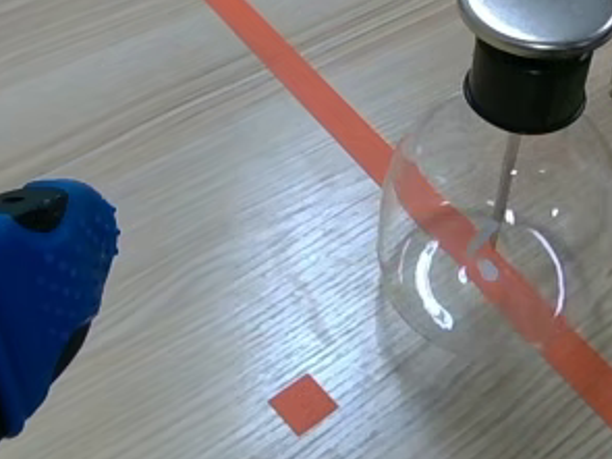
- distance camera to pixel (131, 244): 37 centimeters.
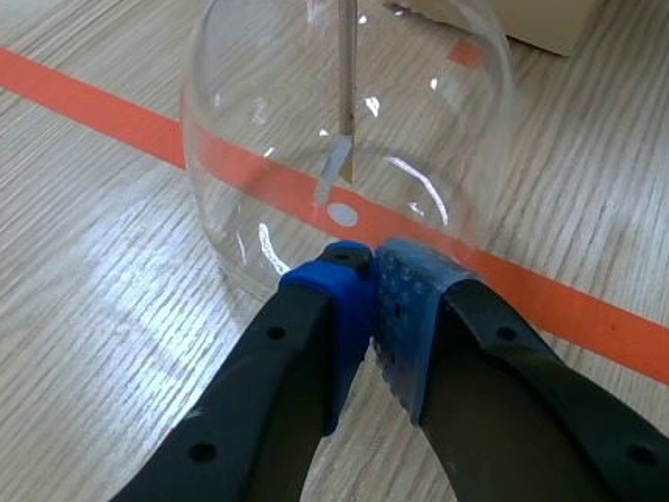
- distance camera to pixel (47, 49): 27 centimeters.
